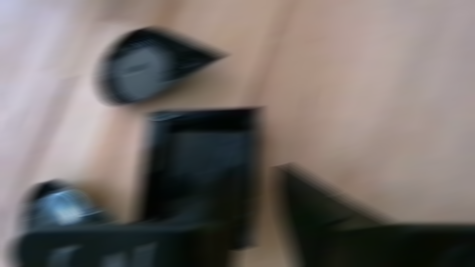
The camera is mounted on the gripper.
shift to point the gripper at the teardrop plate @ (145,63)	left 7 centimetres, up 5 centimetres
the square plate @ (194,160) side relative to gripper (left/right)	left
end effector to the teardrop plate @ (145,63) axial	6 centimetres
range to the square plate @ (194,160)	13 centimetres
